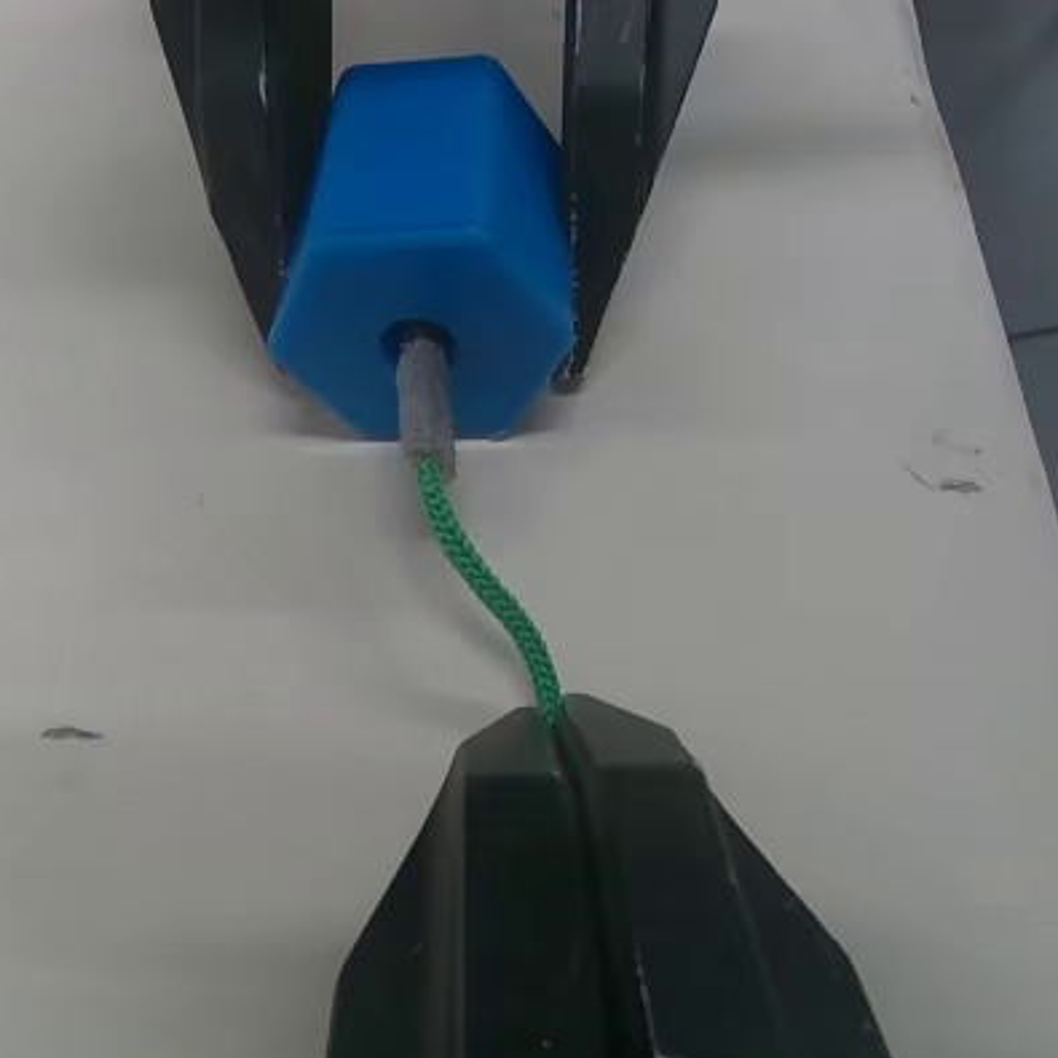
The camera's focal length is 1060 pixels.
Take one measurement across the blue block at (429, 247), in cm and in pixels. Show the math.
Actual size ≈ 2.8 cm
Opposite edges: (298, 247), (566, 247)
Size in pixels = 566 - 298 = 268 px
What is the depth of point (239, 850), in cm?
10.3
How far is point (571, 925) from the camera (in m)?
0.064
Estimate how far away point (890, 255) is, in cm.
13.3
